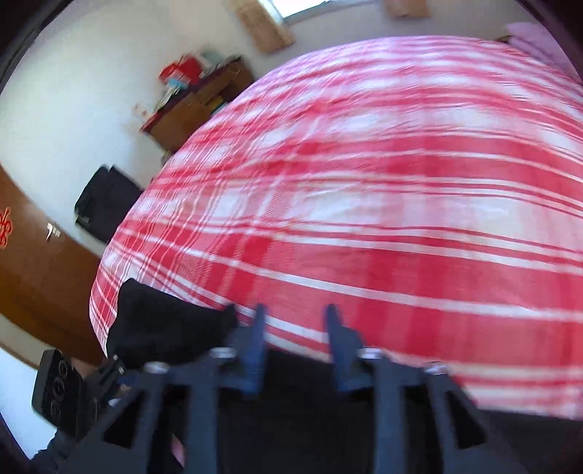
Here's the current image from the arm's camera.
(1) Which lies at the greater depth: pixel (x=341, y=351) or pixel (x=434, y=239)?
Solution: Pixel (x=434, y=239)
(2) please estimate depth for pixel (x=447, y=339)
Solution: 11.0 cm
(3) Let me check the distance from pixel (x=326, y=129) to pixel (x=447, y=339).
Solution: 31.0 cm
